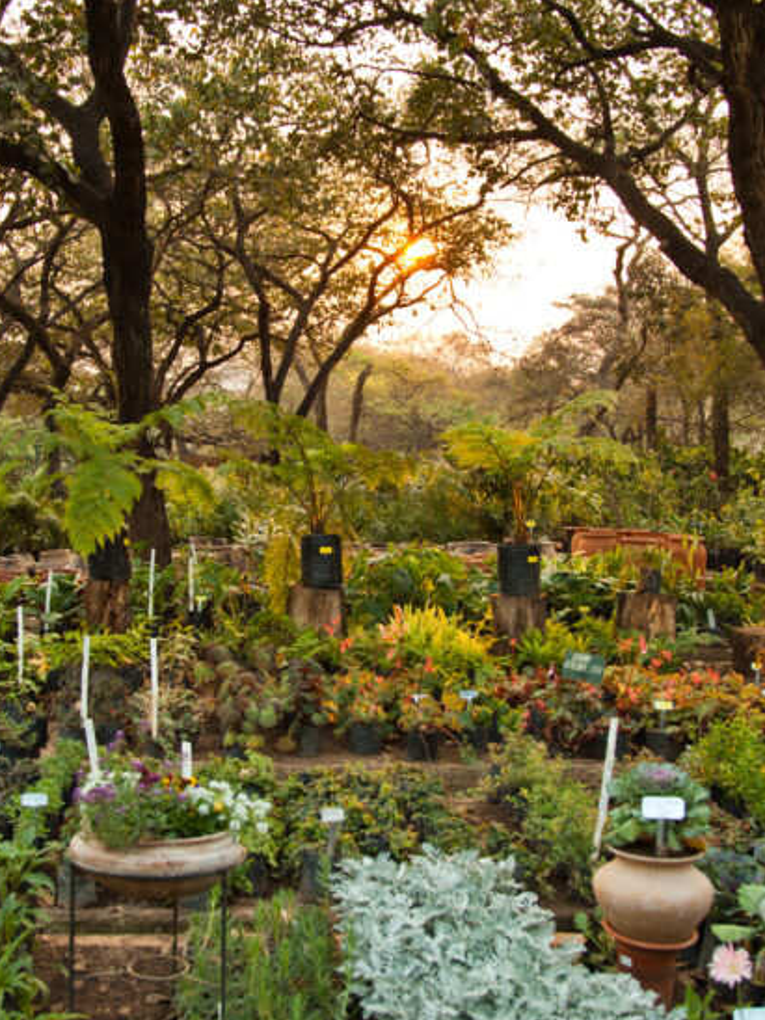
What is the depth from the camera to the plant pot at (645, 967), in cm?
353.7
